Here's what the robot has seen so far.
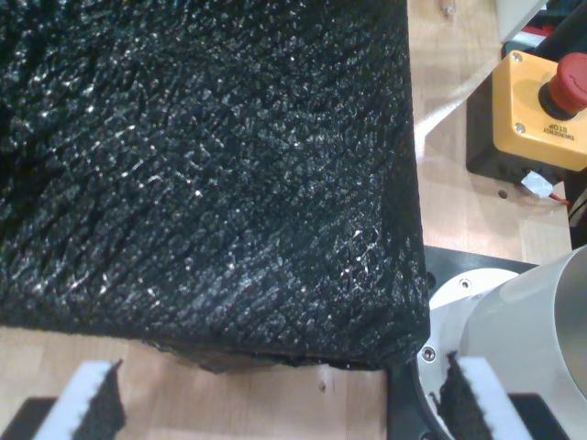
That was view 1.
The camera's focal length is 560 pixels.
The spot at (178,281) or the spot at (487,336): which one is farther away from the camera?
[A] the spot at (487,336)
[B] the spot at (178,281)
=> A
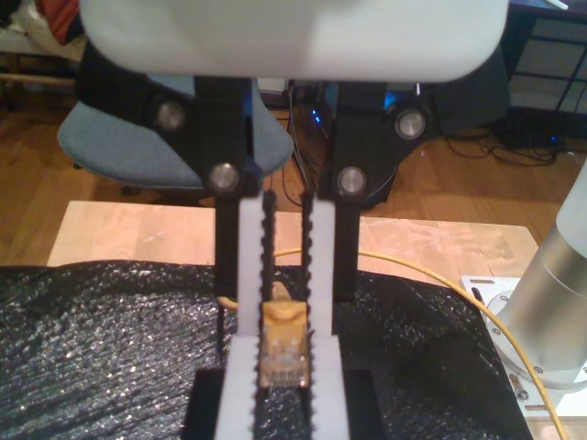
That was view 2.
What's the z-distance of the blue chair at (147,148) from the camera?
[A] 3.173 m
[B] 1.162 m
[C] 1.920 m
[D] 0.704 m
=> B
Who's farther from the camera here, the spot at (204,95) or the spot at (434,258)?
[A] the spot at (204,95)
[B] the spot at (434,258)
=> B
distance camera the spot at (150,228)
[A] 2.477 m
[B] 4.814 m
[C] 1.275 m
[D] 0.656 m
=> D
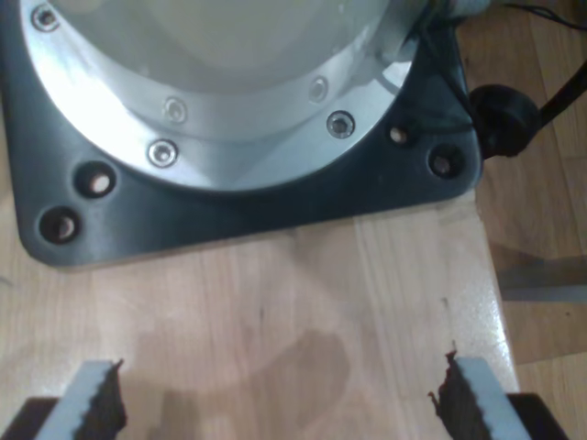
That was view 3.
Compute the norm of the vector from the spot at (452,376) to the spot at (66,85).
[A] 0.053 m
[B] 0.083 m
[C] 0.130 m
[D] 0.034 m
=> C
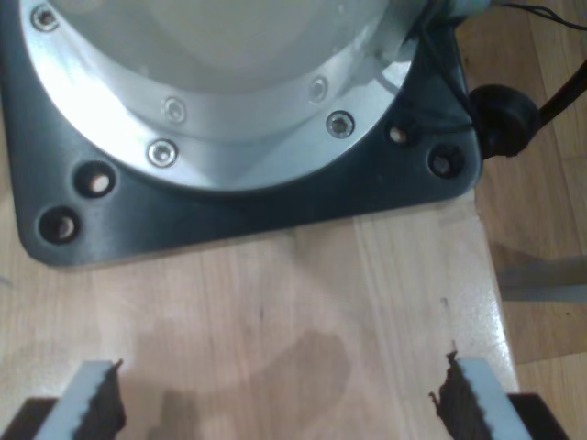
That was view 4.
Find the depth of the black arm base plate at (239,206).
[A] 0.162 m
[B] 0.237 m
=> A
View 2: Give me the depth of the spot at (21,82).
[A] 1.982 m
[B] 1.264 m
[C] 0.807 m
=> A
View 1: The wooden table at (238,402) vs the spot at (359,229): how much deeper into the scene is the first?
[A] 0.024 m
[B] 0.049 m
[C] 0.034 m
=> B
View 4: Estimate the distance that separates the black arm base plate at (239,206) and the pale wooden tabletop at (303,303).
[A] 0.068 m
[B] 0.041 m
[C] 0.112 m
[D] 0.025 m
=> B
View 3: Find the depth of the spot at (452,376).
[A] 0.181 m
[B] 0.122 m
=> B
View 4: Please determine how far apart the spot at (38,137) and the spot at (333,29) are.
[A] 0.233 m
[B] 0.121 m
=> B
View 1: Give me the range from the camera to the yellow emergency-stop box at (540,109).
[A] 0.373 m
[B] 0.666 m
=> A
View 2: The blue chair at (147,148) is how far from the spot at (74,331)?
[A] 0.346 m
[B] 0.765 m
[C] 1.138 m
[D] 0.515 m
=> B
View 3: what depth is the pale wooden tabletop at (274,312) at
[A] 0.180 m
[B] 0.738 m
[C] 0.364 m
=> A
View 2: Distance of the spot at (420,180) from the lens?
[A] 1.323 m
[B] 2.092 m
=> B
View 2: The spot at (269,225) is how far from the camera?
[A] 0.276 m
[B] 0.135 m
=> B
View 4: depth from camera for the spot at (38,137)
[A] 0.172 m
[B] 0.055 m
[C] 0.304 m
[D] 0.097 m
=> A
